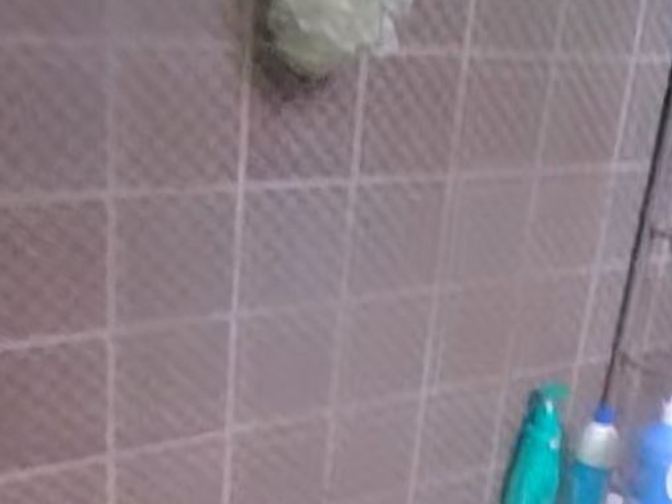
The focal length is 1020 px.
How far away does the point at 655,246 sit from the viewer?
1477 millimetres

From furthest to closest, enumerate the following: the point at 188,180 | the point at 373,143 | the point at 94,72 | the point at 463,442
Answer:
the point at 463,442 → the point at 373,143 → the point at 188,180 → the point at 94,72

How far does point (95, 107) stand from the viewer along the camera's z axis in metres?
1.033

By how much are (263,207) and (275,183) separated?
0.032 meters

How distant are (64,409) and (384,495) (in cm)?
49.4

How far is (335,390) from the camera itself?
1.274m

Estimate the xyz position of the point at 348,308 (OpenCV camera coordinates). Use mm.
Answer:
(15, 70, 1249)

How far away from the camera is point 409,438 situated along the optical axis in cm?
138.0

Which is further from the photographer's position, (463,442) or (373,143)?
(463,442)

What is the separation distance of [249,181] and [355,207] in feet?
0.473

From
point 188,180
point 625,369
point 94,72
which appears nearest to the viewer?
point 94,72

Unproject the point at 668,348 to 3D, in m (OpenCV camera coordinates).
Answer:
(0.518, 0.151, 1.579)

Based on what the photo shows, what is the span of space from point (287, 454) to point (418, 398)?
200mm

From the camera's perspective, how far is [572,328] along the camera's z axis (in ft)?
4.798

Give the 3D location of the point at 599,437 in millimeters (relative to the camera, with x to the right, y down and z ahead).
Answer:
(383, 268, 1459)

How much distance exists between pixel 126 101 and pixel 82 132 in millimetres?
58

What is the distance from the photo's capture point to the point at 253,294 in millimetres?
1188

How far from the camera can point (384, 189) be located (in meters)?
1.234

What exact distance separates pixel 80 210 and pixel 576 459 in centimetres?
82.0

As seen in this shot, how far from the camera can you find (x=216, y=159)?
1133 mm

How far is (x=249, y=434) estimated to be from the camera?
1241mm

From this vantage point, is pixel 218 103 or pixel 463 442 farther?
pixel 463 442

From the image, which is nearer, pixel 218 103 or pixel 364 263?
pixel 218 103
